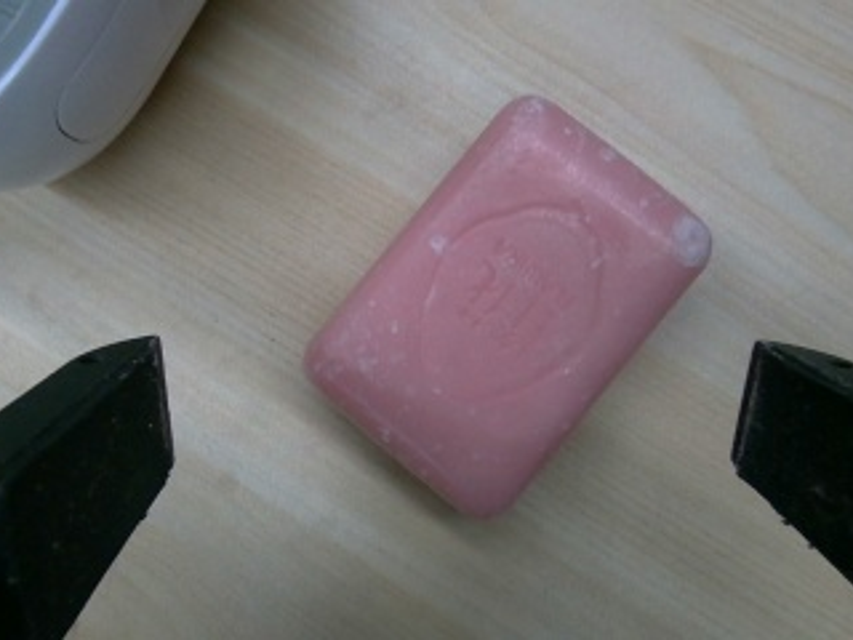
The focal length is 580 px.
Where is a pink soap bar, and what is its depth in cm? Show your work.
Position in the image: (547, 257)
Opposite edges: (389, 449), (626, 161)
Apparent size = sqrt((626 - 389)^2 + (449 - 161)^2) = 373 px
True size ≈ 7.4 cm
Depth = focal length * true size / apparent size = 580 * 7.4 / 373 = 11.5 cm
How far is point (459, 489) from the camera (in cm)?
11.4
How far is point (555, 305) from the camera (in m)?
0.113
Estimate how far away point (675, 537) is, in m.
0.140
